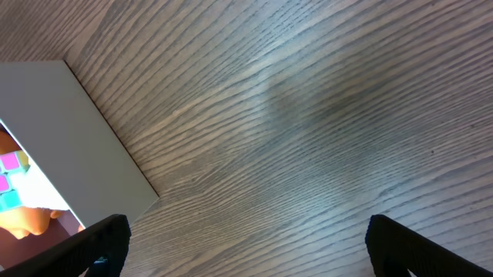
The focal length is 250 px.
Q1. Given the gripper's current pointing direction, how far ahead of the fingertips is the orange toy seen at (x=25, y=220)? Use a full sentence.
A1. The approach depth from the fingertips to the orange toy seen at (x=25, y=220) is about 14.8 centimeters.

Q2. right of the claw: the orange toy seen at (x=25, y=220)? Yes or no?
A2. no

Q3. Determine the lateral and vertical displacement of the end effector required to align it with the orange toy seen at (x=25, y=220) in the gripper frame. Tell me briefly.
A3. The gripper should go 25.6 centimeters left and 13.6 centimeters down.

